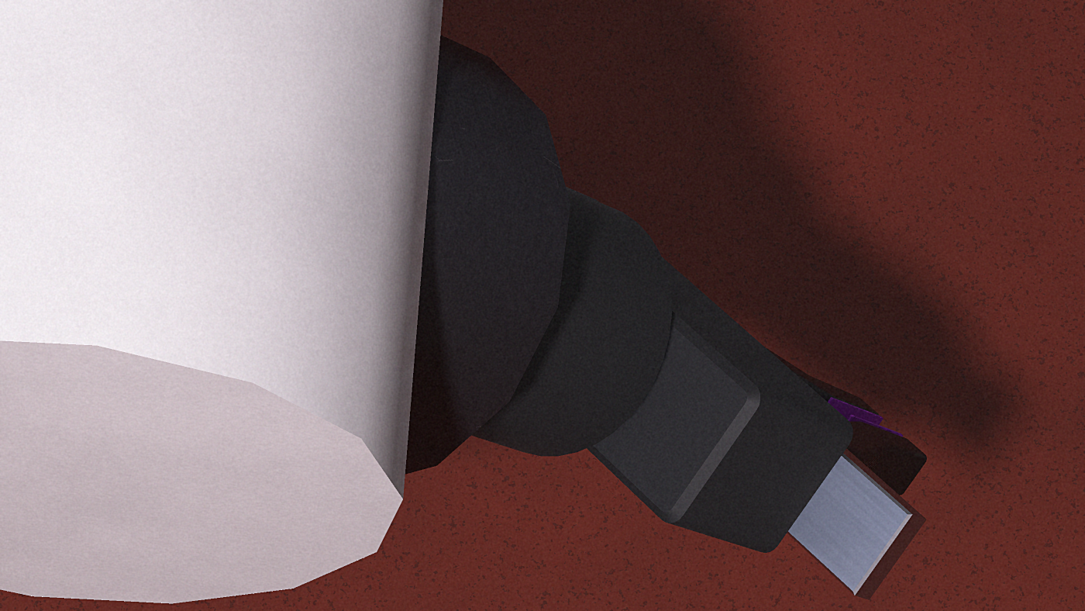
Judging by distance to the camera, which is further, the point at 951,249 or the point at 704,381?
the point at 951,249

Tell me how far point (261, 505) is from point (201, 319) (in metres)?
0.050

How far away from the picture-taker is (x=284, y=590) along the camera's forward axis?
90.8 centimetres

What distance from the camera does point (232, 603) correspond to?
0.906 m

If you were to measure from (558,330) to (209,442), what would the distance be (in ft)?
0.359

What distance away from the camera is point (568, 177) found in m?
0.960

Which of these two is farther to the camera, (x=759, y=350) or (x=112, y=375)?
(x=759, y=350)

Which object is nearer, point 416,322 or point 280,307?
point 280,307

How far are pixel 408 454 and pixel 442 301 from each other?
34 millimetres

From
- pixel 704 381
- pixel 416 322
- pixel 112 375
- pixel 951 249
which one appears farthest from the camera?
pixel 951 249

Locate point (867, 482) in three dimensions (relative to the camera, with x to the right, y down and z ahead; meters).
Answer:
(0.059, 0.032, 0.634)

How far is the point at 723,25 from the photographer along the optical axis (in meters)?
0.981

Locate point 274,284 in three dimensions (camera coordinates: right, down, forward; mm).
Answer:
(-38, -3, 491)

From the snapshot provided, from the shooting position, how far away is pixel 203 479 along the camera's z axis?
51.5cm

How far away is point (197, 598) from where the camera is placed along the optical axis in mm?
561

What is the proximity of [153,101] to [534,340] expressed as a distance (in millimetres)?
102

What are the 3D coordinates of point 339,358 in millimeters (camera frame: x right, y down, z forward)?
(-29, 8, 498)

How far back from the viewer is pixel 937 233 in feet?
3.127

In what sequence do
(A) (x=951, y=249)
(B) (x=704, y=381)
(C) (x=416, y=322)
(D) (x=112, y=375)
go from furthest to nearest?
(A) (x=951, y=249) > (B) (x=704, y=381) > (C) (x=416, y=322) > (D) (x=112, y=375)

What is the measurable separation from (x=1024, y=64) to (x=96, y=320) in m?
0.542

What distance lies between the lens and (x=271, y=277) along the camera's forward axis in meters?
0.490

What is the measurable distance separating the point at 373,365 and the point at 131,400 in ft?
0.122

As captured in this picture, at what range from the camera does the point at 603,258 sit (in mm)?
608
